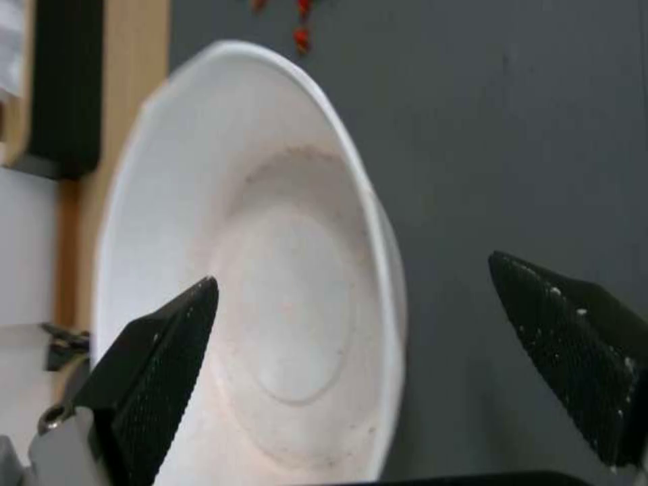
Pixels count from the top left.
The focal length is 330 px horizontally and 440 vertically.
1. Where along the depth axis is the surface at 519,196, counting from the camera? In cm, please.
19.7 cm or so.
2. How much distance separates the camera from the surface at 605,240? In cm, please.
Approximately 17.7 cm.
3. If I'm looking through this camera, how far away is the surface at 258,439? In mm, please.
I'd say 280 mm.
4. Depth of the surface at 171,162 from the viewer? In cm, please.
Looks like 24.8 cm.
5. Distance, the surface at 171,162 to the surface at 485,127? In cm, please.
Around 22.1 cm.
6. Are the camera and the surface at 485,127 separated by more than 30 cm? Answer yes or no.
No
